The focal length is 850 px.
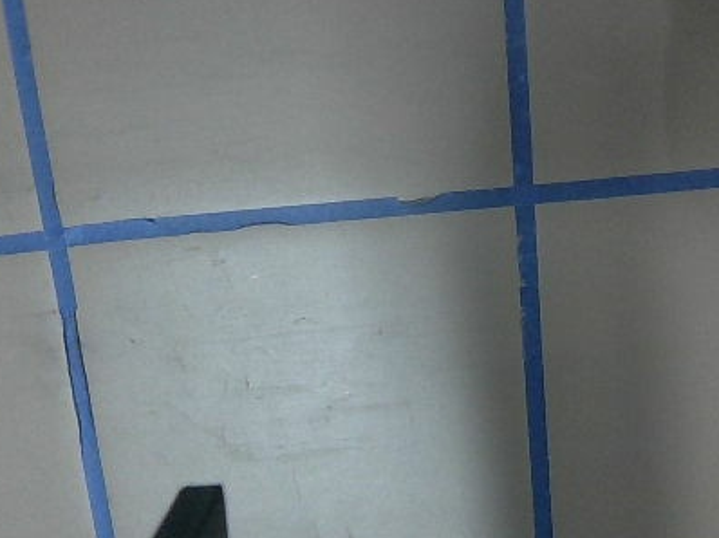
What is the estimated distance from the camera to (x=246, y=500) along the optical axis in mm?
460

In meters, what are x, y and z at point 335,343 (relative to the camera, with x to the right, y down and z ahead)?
(-0.012, 0.039, 0.440)

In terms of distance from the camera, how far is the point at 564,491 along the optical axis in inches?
17.51

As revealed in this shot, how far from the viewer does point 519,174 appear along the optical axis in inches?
16.41

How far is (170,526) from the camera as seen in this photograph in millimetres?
128

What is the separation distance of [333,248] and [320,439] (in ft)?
0.339

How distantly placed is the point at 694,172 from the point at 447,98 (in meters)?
0.128

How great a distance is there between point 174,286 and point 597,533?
0.856 feet

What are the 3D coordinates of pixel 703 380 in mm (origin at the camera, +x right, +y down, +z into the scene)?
(179, 58, 428)

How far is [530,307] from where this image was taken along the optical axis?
42.8 centimetres

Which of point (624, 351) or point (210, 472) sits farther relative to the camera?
point (210, 472)

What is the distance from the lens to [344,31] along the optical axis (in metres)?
0.412

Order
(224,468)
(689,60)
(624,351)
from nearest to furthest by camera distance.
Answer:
(689,60), (624,351), (224,468)

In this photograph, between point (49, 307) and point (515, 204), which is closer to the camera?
point (515, 204)

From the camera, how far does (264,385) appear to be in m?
0.447

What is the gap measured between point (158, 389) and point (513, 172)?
0.711 feet

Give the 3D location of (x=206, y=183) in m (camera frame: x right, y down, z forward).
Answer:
(-0.076, -0.043, 0.431)

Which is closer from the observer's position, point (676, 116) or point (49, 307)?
point (676, 116)

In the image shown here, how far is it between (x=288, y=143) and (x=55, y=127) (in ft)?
0.380

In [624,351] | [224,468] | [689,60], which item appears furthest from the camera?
[224,468]

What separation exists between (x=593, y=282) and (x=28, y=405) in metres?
0.304

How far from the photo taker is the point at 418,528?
1.494 feet

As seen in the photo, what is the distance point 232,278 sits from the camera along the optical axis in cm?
43.8
